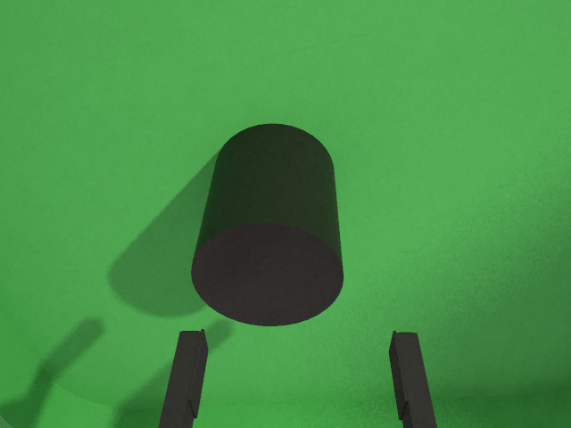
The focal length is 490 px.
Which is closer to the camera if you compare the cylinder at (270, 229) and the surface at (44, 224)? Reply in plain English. The cylinder at (270, 229), it seems.
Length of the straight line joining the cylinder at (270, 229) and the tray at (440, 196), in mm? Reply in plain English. I get 74 mm.
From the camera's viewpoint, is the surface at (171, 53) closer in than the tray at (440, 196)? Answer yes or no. Yes
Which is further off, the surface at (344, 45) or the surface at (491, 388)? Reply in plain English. Looks like the surface at (491, 388).
